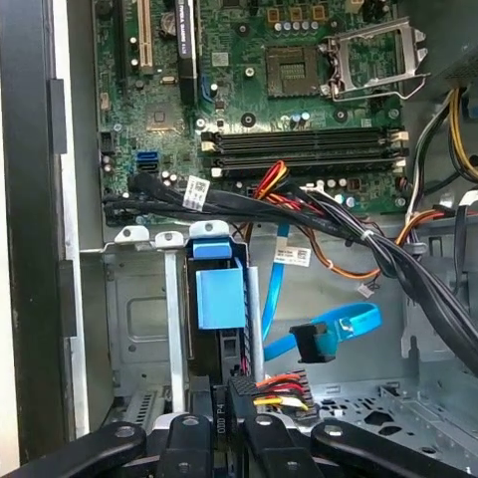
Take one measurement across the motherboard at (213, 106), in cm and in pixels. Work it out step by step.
True size ≈ 24.5 cm
Edges: (98, 106), (400, 106)
Size in pixels = 400 - 98 = 302 px
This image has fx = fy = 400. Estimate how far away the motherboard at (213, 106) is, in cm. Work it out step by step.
Distance = focal length × true size / size in pixels = 400 × 24.5 / 302 = 32.5 cm
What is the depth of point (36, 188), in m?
0.158
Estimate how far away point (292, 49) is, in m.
0.319
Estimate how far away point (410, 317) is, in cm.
27.4
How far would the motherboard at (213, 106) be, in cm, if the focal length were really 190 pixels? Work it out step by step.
Distance = focal length × true size / size in pixels = 190 × 24.5 / 302 = 15.4 cm
